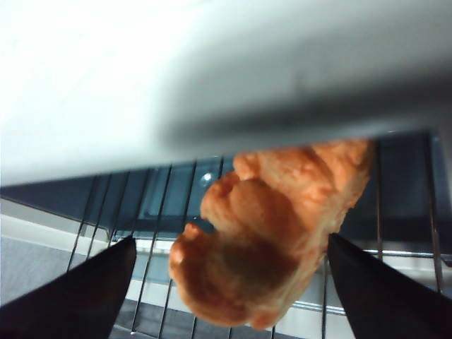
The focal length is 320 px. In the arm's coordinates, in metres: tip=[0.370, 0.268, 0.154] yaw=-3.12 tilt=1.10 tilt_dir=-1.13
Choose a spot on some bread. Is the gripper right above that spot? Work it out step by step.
Bread: at (268, 241)
Where the gripper would land: (234, 245)
Gap right in the picture: about 0.017 m
Gap up in the picture: about -0.002 m
Picture right, in the arm's axes = (cos(yaw), sin(yaw)) = (cos(-3.12), sin(-3.12)) = (-1.000, -0.022)
Picture up, in the arm's axes = (-sin(yaw), cos(yaw)) = (0.022, -1.000)
Move = gap right * picture right + gap up * picture up = 0.017 * (-1.000, -0.022) + (-0.002) * (0.022, -1.000) = (-0.017, 0.002) m
New position = tip + move = (0.370, 0.268) + (-0.017, 0.002) = (0.353, 0.270) m
Distance to move = sqrt((-0.017)^2 + 0.002^2) = 0.017 m
Lined up (within 0.02 m)? 0.017 < 0.02, so yes
